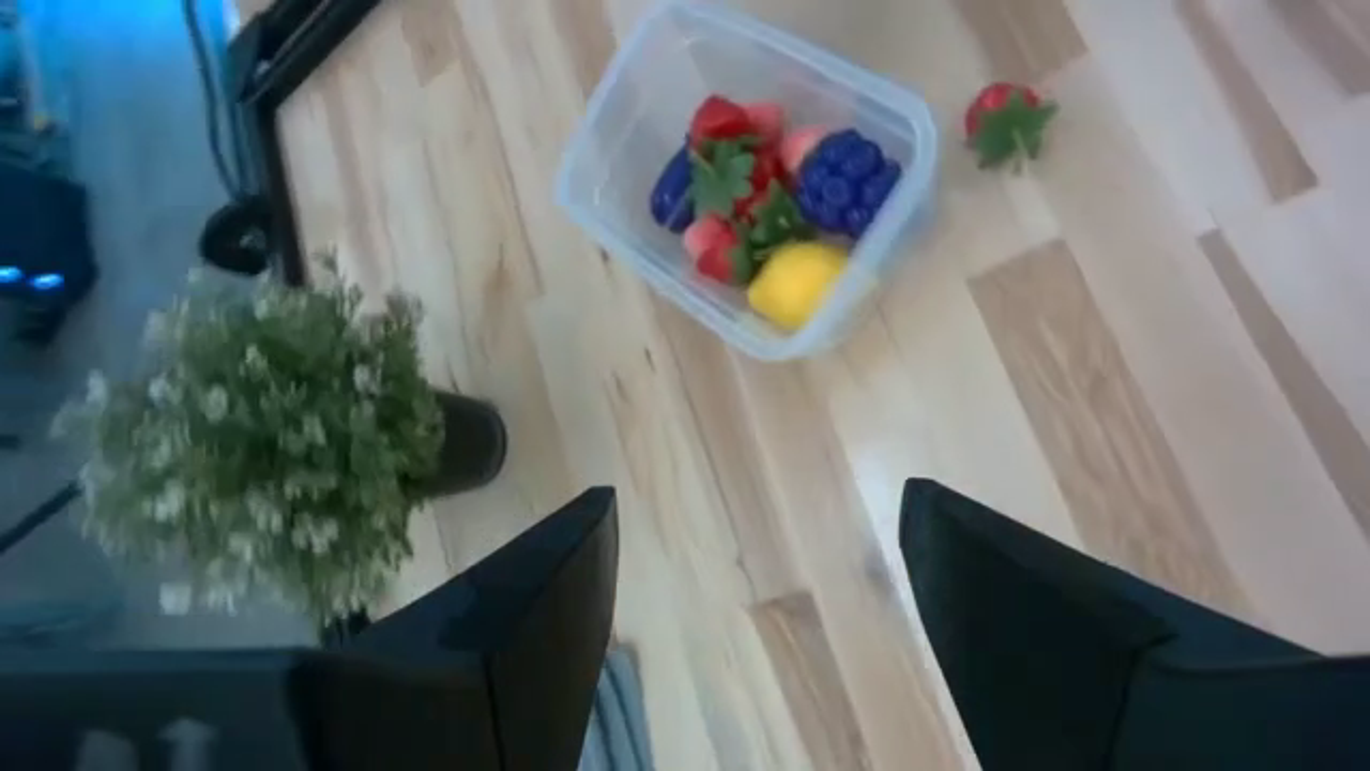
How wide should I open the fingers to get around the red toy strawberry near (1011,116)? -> Best guess: 1.4 inches.
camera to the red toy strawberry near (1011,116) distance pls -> I'd estimate 12.0 inches.
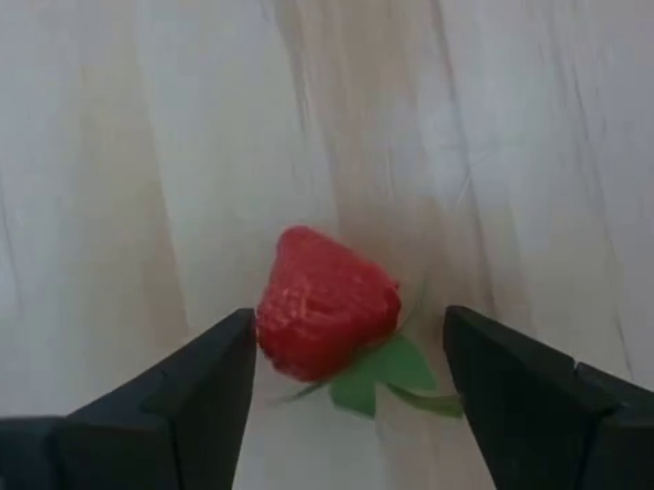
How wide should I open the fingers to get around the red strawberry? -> Best guess: 1.1 inches.
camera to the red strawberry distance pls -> I'd estimate 3.8 inches.
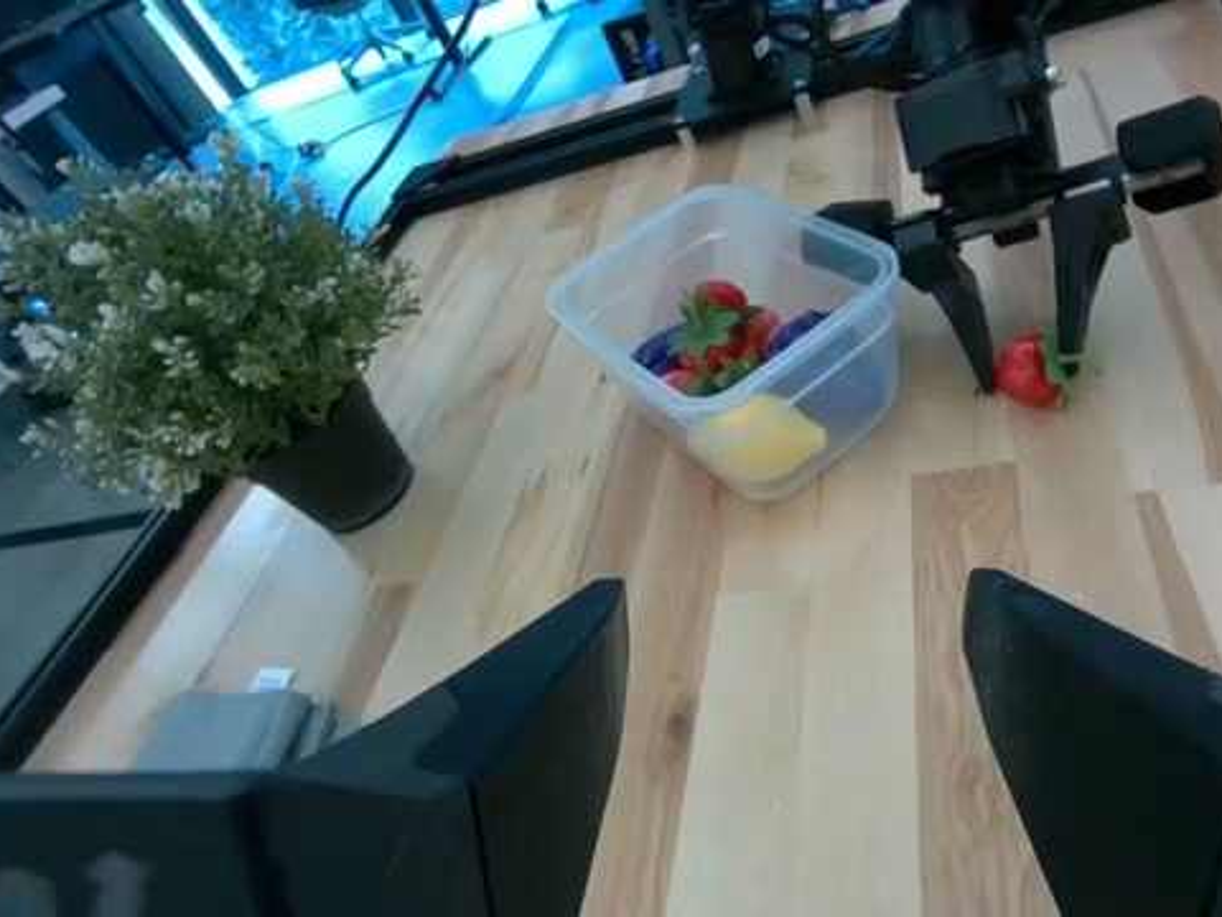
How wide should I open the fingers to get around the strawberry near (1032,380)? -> Best guess: 1.1 inches.
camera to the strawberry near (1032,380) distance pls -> I'd estimate 14.7 inches.
